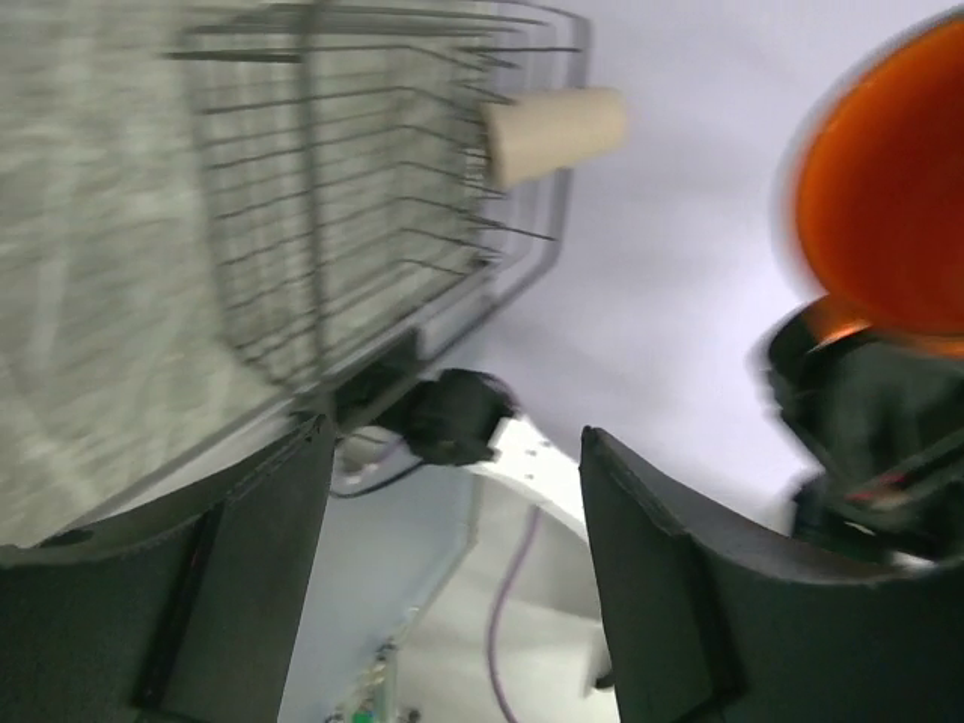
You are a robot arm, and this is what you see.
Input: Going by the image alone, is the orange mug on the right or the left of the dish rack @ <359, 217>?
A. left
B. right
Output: B. right
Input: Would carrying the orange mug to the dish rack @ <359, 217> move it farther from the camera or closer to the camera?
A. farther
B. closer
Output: A. farther
